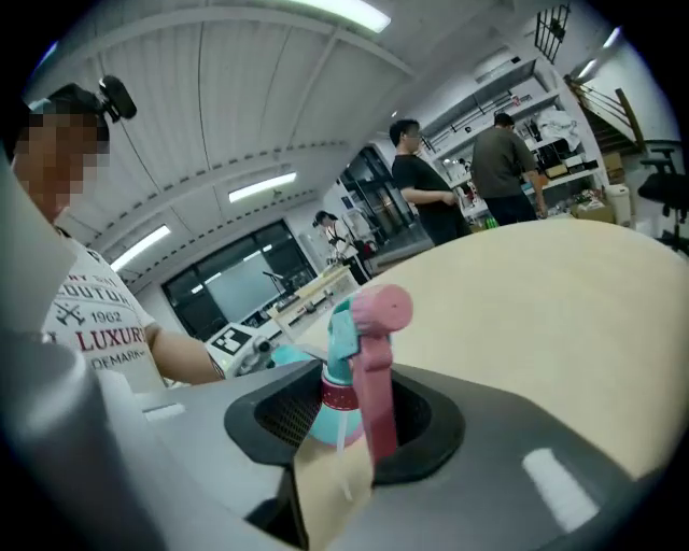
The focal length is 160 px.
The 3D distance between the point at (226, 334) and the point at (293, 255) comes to 4.28 m.
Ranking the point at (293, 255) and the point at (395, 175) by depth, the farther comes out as the point at (293, 255).
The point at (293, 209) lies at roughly 4.06 m from the camera.
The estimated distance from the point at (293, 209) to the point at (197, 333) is 3.90 m.
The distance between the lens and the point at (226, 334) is 0.23 m.
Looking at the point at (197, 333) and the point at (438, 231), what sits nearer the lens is the point at (438, 231).
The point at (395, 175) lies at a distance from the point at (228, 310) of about 4.15 m.
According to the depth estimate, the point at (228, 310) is 3.35 m from the camera.
